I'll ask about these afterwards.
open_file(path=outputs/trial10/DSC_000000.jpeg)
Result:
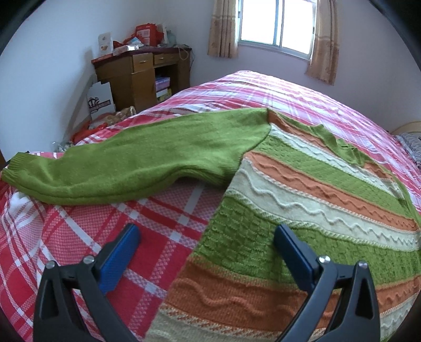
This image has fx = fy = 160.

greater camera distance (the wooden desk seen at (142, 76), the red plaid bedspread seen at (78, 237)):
wooden desk
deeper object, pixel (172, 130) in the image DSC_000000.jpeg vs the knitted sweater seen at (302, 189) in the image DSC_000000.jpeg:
pixel (172, 130) in the image DSC_000000.jpeg
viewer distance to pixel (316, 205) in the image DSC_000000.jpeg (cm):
11.8
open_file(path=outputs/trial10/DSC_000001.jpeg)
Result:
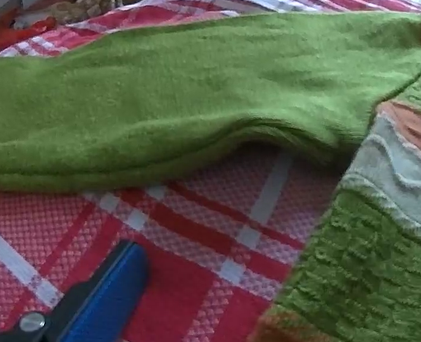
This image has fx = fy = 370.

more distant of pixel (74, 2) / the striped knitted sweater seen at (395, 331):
pixel (74, 2)
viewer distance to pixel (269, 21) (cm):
20.0
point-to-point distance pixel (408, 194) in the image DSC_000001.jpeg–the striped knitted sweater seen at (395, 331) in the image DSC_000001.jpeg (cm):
5.0
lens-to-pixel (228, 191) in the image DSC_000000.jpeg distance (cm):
11.0
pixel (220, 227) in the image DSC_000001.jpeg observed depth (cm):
11.8
